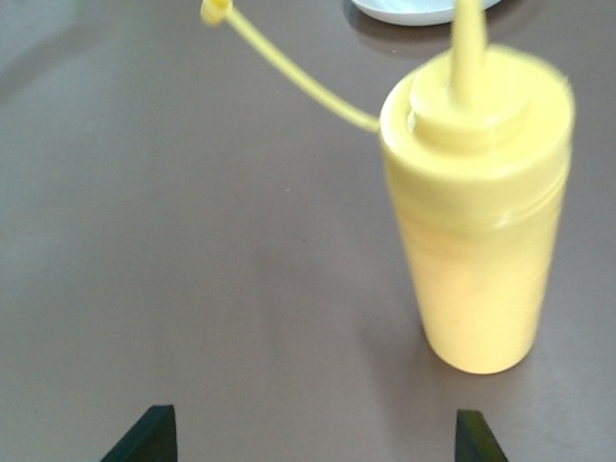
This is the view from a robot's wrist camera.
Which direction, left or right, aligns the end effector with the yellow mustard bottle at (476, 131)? right
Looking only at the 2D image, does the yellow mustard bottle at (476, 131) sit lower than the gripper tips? no
